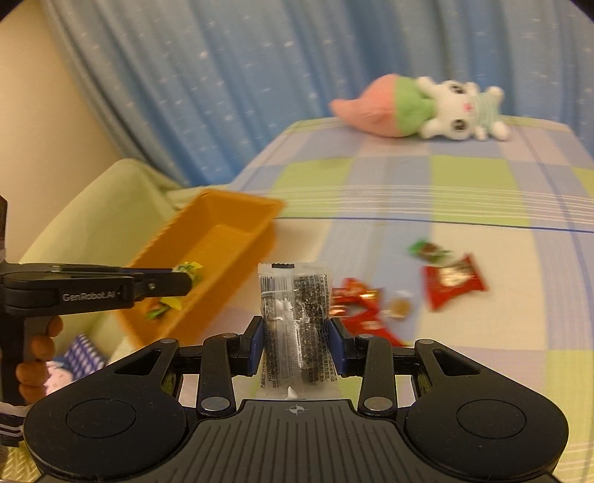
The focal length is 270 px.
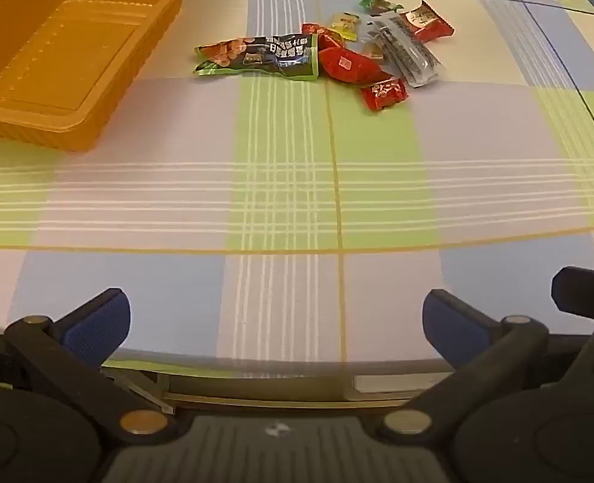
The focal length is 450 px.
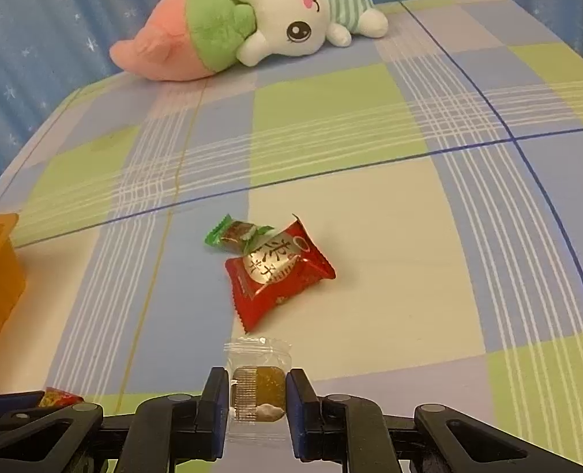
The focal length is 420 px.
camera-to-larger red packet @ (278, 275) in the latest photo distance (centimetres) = 24.8
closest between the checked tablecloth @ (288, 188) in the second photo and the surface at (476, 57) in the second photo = checked tablecloth @ (288, 188) in the second photo
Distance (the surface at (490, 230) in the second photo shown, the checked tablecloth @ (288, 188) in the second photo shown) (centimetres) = 15.6
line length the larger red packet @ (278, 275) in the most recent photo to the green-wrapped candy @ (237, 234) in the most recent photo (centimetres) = 6.3
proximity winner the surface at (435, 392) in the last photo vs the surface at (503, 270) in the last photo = surface at (435, 392) in the last photo
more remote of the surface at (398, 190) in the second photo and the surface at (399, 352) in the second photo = surface at (398, 190) in the second photo
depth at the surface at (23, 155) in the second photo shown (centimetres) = 32.4
